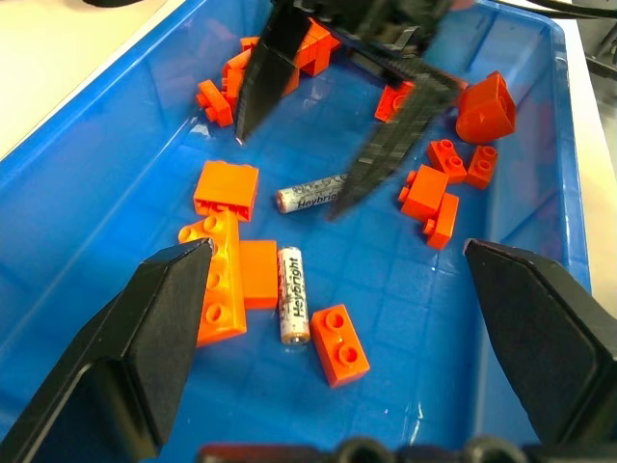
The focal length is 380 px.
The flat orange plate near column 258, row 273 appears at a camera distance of 0.172 m.
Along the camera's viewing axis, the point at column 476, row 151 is 0.242 m out.
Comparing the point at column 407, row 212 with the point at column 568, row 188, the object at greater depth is the point at column 407, row 212.
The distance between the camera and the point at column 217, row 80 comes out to 0.257 m.
